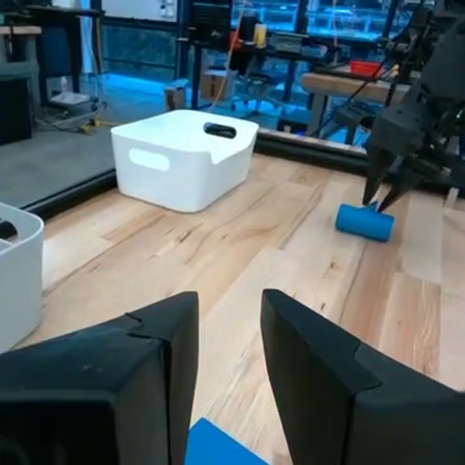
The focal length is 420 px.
Which direction, right or left, do you sweep the blue cylinder near x=359, y=221 to get it farther from the gripper, as the camera sees it?
Answer:
right
With left and right reversed by mistake, which of the blue cuboid block near x=218, y=444 or the blue cylinder near x=359, y=221 would be picked as 'the one on the left'?
Answer:
the blue cylinder
Should the photographer's focus distance for the blue cylinder near x=359, y=221 be set farther or nearer compared with that for the blue cuboid block near x=218, y=444?
Answer:
farther
